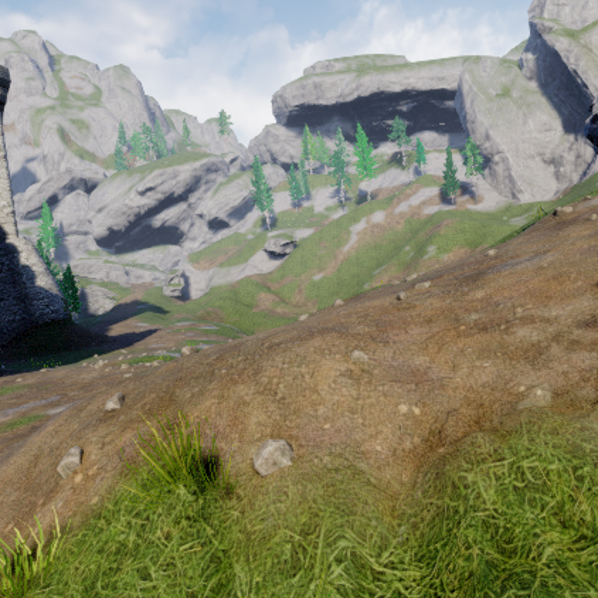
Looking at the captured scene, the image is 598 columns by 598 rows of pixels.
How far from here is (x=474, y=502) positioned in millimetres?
2917

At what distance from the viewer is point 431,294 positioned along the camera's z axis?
6.55 meters

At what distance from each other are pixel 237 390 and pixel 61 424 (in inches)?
97.9

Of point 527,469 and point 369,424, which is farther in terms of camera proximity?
point 369,424

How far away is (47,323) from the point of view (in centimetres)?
4127

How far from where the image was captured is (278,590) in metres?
2.96

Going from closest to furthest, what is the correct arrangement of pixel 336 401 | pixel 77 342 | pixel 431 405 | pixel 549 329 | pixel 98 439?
pixel 431 405
pixel 336 401
pixel 549 329
pixel 98 439
pixel 77 342

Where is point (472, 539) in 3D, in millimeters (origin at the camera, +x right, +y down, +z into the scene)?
(1061, 1443, 2773)

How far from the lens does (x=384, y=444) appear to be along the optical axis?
3.73 metres

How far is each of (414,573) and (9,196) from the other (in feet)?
159

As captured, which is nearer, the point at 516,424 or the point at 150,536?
the point at 516,424

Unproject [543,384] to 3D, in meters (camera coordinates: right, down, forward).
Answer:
(2.07, 0.72, 3.70)

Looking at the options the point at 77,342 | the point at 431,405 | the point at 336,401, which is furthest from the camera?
the point at 77,342

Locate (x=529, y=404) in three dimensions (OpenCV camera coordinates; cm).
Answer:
(183, 83, 349)

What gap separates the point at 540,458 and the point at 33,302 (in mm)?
45360

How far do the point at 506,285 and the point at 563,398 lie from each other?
264 cm

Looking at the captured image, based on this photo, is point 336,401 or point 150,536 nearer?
point 150,536

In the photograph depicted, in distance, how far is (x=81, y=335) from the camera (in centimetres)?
4152

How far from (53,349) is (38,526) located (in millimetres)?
38706

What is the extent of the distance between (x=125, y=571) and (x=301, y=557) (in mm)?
1272

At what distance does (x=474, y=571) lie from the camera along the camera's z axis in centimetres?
266

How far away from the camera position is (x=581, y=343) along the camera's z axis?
3967 mm

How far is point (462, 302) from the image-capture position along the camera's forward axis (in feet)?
18.8
